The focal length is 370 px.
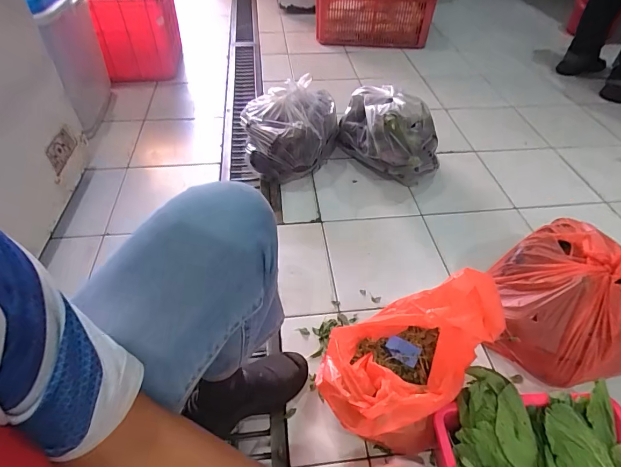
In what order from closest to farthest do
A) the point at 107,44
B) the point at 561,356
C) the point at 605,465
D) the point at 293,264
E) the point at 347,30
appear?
the point at 605,465
the point at 561,356
the point at 293,264
the point at 107,44
the point at 347,30

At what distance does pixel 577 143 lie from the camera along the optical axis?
1.396 metres

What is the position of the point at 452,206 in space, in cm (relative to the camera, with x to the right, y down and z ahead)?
(43.2, -8.3, 113.7)

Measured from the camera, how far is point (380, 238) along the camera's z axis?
3.587 feet

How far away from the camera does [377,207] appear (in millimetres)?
1121

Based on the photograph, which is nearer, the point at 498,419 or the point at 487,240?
the point at 498,419

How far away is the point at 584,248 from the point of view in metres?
0.757

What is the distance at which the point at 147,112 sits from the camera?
5.231 ft

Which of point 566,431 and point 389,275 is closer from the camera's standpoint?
point 566,431

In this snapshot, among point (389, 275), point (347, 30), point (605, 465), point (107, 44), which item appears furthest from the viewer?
point (347, 30)

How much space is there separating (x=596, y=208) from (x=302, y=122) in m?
0.948

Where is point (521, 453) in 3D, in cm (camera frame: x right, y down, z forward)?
(32.6, 33.9, 57.5)

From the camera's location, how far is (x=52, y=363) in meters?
0.251

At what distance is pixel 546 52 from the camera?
196.3 centimetres

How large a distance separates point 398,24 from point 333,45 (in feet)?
1.218

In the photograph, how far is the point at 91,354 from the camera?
0.286 m

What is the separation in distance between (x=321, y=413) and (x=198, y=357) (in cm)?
42.8

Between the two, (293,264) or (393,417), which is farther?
(293,264)

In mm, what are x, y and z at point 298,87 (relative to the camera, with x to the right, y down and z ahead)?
(-39, -469, 1202)

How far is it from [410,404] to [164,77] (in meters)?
1.537

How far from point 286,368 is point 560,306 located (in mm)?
548

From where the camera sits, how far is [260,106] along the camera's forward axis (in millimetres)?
1224

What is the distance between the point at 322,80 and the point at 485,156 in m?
0.914
